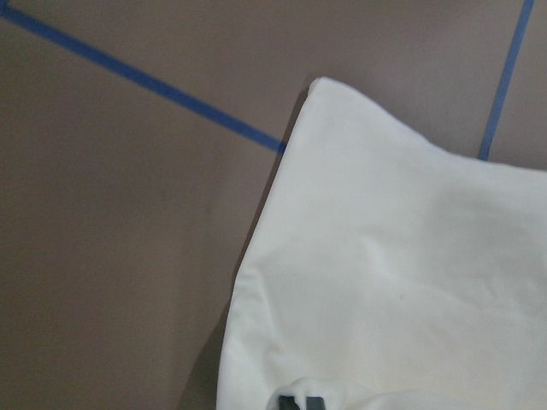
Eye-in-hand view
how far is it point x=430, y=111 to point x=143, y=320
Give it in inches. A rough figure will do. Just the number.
11
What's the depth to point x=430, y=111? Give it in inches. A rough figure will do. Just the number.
13
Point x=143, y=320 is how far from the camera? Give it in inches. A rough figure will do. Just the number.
11
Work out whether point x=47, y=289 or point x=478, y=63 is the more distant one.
point x=478, y=63
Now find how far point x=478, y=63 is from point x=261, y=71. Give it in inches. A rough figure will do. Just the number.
8
